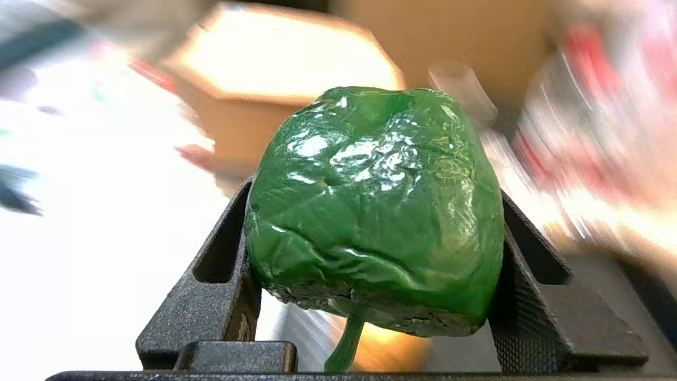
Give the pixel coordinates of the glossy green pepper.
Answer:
(375,211)

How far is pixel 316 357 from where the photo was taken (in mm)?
357

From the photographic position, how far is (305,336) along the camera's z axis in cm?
37.8
